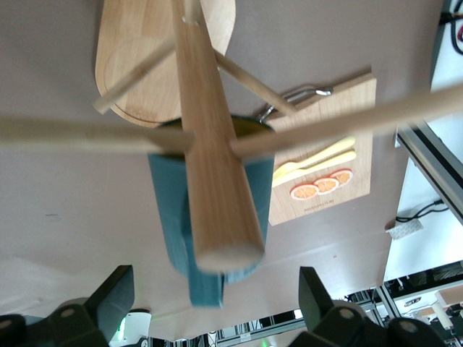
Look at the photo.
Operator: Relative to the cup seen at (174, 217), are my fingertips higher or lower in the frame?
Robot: lower
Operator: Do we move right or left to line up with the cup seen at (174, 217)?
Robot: left
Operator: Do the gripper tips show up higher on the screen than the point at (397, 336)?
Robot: yes
